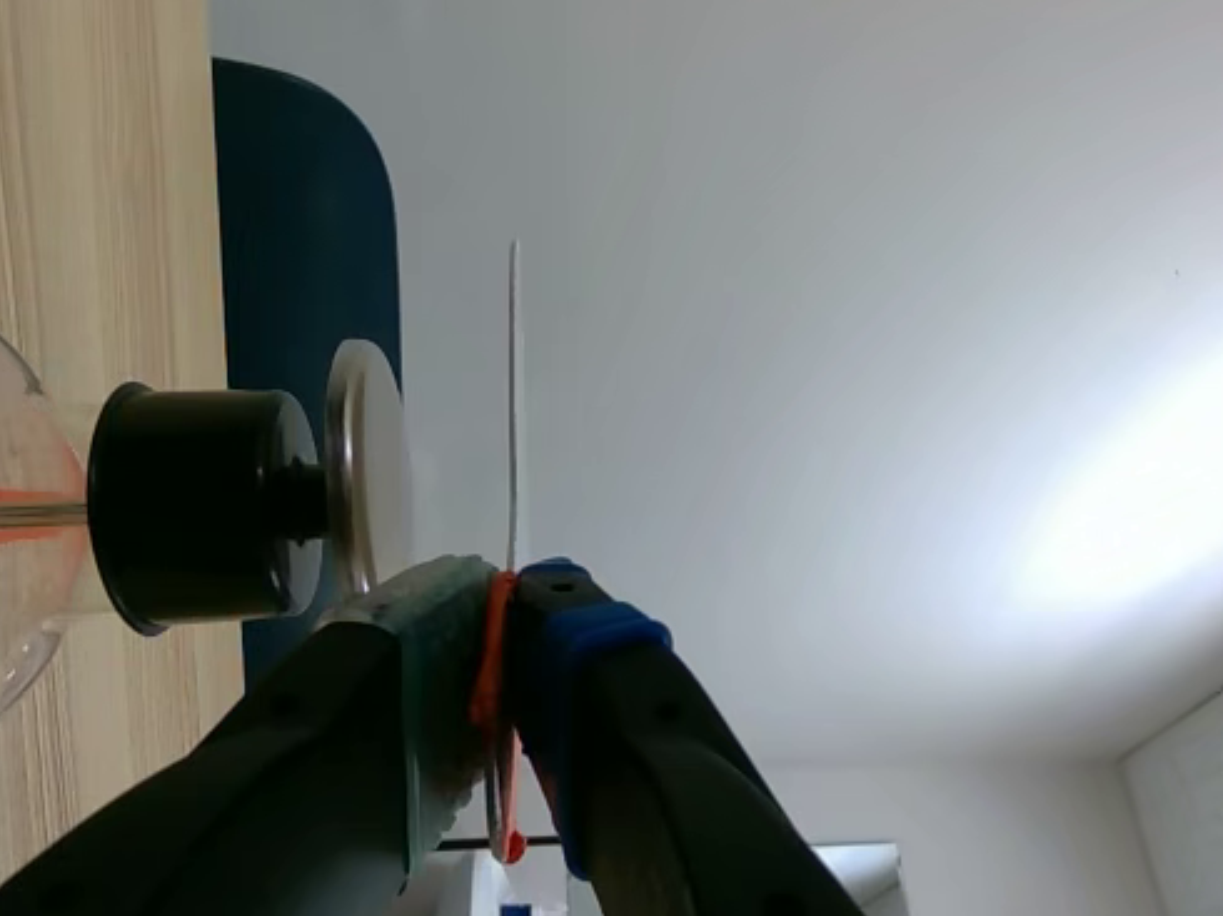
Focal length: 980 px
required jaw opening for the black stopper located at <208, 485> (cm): 3
